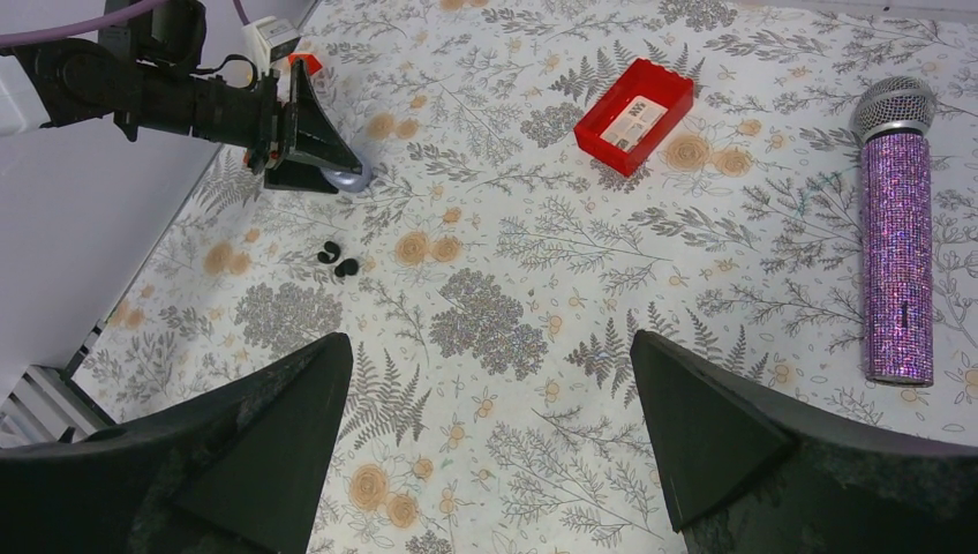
the purple glitter microphone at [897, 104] horizontal side vs hand: Right
the red box at [646, 80] L/R of the fingertips: Right
forward distance from the jaw tips along the gripper's axis to the purple glitter microphone: 0.259 m
fingertip approach offset of the red box at [646, 80]: 0.382 m
